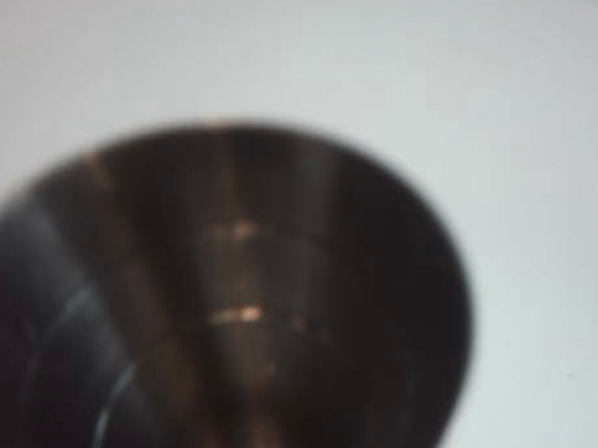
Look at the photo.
How far away does the spot at 310,129 sit from the point where this was shot, in cm? Answer: 26.1
How far away does the spot at 252,294 sit from the point where this was shot, in cm? Answer: 20.1
How far away does the spot at 568,24 sit from the point where this was shot, in cm? Answer: 32.2
How far away does the spot at 287,16 sit from the point where this was shot, in cm? Answer: 33.0
How far away does the spot at 83,64 sit from the point where this was shot, in cm? Answer: 29.8
How far away does the spot at 437,156 sit from the point where this was shot, in cm? Answer: 24.6
